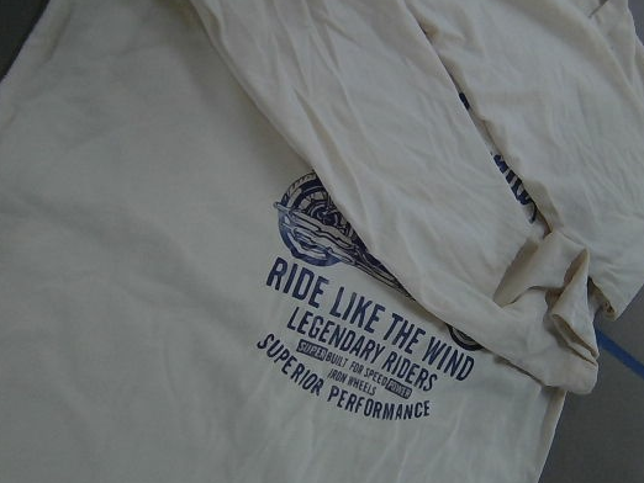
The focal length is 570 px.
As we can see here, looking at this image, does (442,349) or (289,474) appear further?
(442,349)

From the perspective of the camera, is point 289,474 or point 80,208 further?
point 289,474

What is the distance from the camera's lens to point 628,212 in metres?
0.441

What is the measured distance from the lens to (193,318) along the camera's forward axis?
0.280 m

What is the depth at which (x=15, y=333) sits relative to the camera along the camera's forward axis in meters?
0.243

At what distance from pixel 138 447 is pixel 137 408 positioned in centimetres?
1.9

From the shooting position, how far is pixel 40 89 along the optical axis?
0.806 ft

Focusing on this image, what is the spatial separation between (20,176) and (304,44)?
15.1 cm

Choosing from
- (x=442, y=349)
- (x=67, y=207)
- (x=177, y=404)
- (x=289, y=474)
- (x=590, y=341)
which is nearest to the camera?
(x=67, y=207)

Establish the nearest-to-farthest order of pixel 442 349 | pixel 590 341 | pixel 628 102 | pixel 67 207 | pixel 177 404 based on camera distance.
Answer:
1. pixel 67 207
2. pixel 177 404
3. pixel 442 349
4. pixel 590 341
5. pixel 628 102

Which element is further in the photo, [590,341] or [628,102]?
[628,102]

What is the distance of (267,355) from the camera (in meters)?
0.299

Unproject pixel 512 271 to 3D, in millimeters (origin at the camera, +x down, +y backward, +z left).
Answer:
(21, -385, -130)

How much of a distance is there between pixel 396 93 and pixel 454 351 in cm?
16.3

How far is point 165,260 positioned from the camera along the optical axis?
27.2 centimetres

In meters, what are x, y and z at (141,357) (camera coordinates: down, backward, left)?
(0.054, -0.268, 0.084)

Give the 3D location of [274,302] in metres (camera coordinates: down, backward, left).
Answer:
(0.032, -0.300, 0.025)

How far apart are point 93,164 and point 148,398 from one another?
0.359ft

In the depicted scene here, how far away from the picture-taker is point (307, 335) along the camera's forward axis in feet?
1.017

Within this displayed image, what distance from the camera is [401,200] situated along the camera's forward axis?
334 millimetres

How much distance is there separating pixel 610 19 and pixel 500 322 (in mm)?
257

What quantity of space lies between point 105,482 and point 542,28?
1.260 feet

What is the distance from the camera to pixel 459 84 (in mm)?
362
